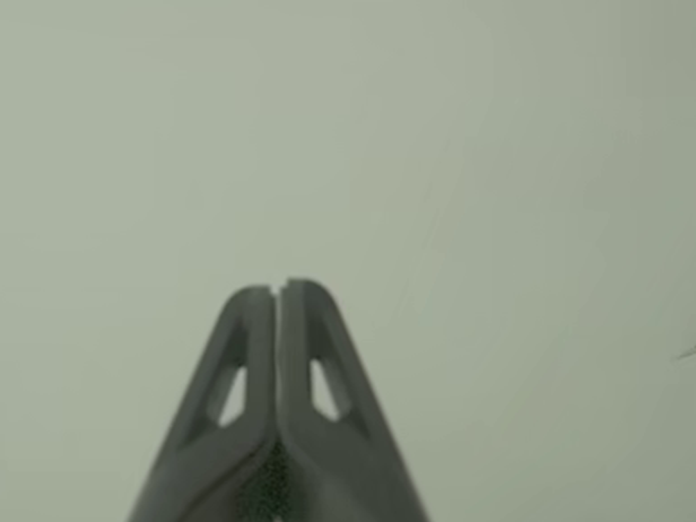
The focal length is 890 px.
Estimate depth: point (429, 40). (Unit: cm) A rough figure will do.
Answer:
Estimated at 73 cm.
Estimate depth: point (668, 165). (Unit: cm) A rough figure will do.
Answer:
Estimated at 80 cm.
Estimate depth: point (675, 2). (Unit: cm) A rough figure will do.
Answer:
Estimated at 74 cm.
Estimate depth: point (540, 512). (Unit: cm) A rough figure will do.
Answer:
Estimated at 96 cm.
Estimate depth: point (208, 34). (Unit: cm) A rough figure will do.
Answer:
Estimated at 72 cm.
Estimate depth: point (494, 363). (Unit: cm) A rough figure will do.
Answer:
Estimated at 87 cm.
